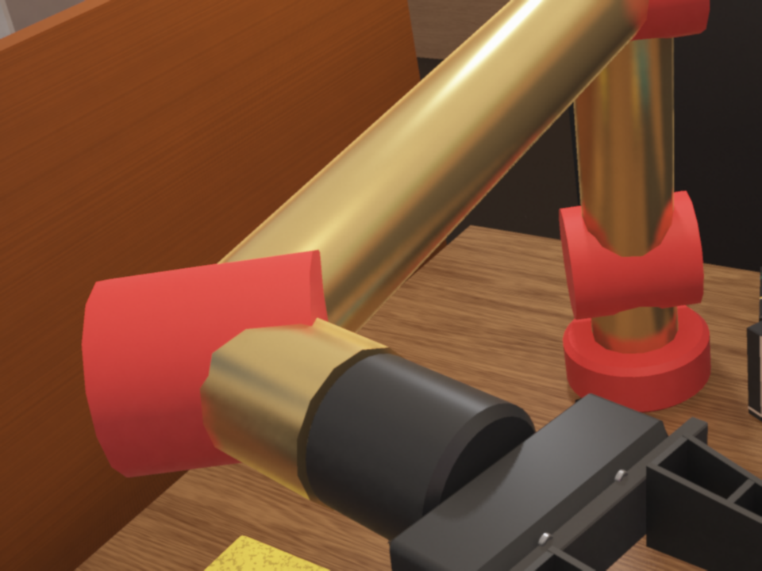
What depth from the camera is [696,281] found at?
72.9cm

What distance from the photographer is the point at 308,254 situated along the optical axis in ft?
1.36

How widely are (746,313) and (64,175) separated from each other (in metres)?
0.47

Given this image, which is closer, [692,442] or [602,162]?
[692,442]

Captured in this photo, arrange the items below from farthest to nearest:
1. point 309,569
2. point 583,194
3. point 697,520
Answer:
point 583,194, point 309,569, point 697,520

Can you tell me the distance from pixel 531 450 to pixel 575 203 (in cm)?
247.5

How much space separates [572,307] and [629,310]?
0.04 m

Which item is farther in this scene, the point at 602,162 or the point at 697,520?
the point at 602,162

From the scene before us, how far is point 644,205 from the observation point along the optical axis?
0.70m

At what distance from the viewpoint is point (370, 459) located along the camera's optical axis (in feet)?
1.14

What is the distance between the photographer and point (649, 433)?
1.138 feet

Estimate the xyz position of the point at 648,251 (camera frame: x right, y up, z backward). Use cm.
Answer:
(16.0, 2.0, -72.3)

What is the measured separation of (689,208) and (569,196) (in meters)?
2.10

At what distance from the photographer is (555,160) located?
9.818 ft

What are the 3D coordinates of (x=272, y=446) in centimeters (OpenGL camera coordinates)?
(-3.4, -5.0, -37.4)

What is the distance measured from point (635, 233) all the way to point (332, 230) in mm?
317

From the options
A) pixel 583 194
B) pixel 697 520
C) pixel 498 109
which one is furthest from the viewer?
pixel 583 194

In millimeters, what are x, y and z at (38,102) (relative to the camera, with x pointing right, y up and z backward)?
(-197, 105, -695)

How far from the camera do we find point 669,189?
0.70 m

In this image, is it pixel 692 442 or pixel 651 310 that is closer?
pixel 692 442

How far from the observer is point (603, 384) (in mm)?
762

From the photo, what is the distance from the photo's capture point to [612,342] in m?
0.77

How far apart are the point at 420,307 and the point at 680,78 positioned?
348 millimetres
